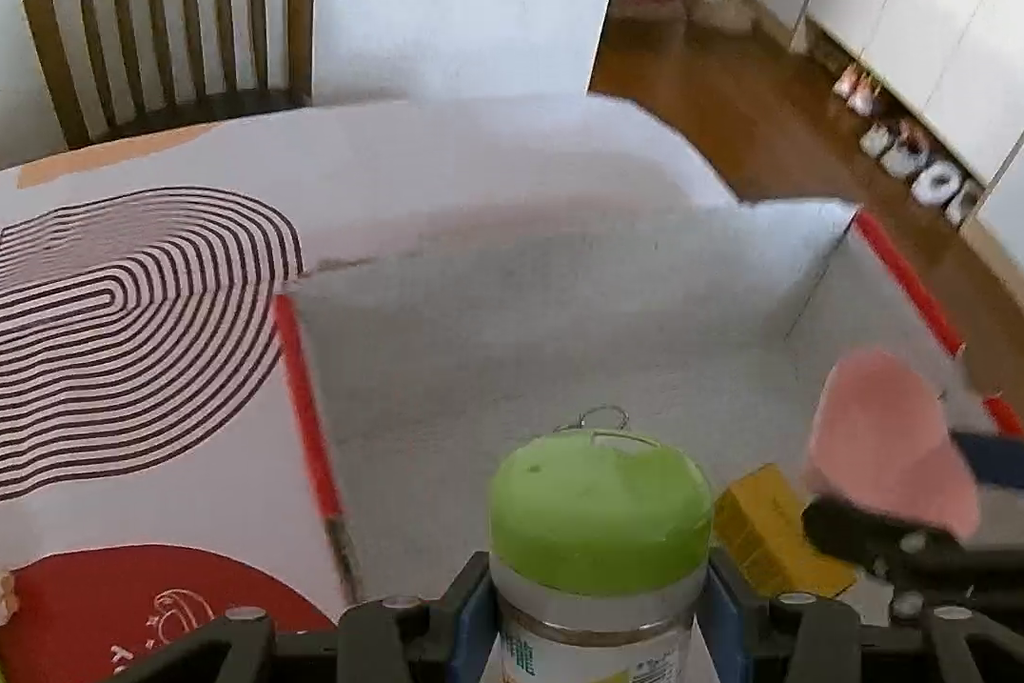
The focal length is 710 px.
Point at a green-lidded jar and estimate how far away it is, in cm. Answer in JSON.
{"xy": [598, 520], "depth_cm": 11.8}
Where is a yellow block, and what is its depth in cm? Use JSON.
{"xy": [757, 520], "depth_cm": 30.4}
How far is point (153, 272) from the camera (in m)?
0.338
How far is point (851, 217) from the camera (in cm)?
33.5
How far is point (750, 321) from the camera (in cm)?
37.5
